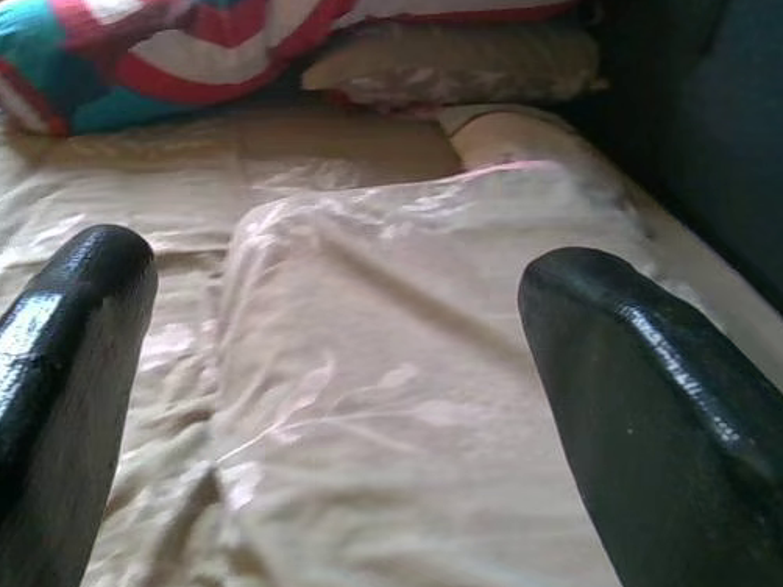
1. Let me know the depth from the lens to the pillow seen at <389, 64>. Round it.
Roughly 83 centimeters.
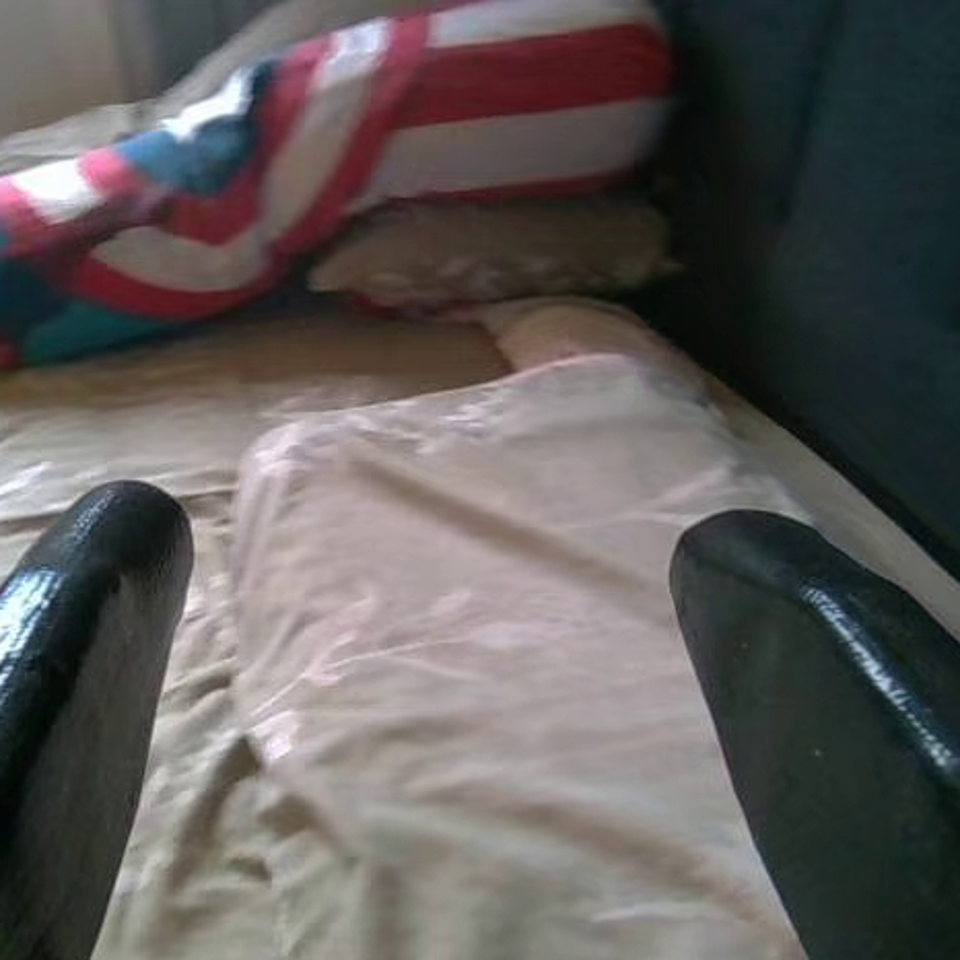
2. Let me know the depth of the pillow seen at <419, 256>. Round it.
Roughly 89 centimeters.
